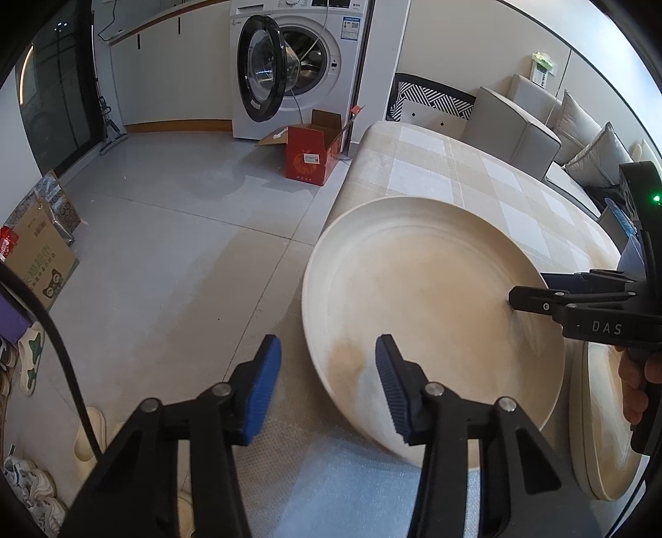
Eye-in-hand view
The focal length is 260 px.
Judge whether the large cream plate at 430,298 lies more than 8.9 centimeters away from the camera. (Y/N) Y
From this vantage point, how far off is the washing machine at 298,62, in cm? ~69.5 centimeters
what depth is the red box at 310,155 at
I need it in cm. ~87.2 centimeters
Can you measure the spot at 368,60 to the large cream plate at 430,298, in cm? ~108.8 centimeters
Are the camera and the spot at 368,60 separated by more than 40 centimeters? (Y/N) Y
